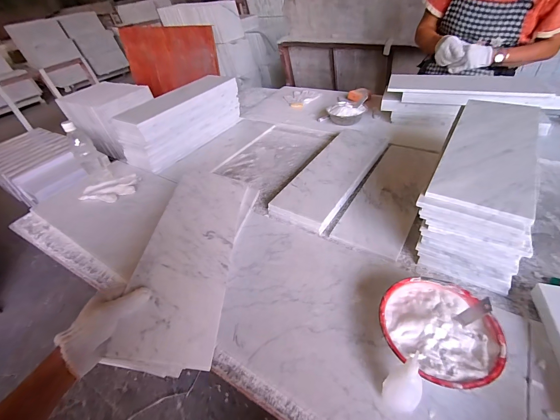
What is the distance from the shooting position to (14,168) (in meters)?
1.989

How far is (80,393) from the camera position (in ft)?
4.025

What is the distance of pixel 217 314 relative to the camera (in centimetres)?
45.2

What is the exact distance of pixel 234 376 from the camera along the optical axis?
455 mm

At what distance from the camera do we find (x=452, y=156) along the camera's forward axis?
56.0 centimetres

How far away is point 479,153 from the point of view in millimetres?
560

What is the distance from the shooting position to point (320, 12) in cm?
208.3

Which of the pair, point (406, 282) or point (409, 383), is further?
point (406, 282)

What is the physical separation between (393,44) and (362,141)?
139.7 cm

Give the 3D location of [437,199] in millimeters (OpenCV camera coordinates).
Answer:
(269, -18, 475)

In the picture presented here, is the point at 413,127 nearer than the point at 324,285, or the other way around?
the point at 324,285

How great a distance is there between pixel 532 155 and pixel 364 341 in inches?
18.69

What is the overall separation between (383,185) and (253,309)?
485mm

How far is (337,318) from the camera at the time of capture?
1.638ft

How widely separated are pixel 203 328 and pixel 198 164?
0.647 meters

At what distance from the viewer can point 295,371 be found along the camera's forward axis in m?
0.445

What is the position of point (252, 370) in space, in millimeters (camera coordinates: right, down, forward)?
(-46, 261, 453)

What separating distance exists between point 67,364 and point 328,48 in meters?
2.292

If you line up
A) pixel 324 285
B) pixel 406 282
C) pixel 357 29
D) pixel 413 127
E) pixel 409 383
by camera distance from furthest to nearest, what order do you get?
pixel 357 29 → pixel 413 127 → pixel 324 285 → pixel 406 282 → pixel 409 383

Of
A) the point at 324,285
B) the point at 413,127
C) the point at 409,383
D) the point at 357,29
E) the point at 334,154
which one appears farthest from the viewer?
the point at 357,29

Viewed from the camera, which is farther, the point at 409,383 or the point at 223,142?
the point at 223,142

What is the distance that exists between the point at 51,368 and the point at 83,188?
0.728m

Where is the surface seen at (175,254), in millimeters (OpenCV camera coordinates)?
(-191, 81, 508)
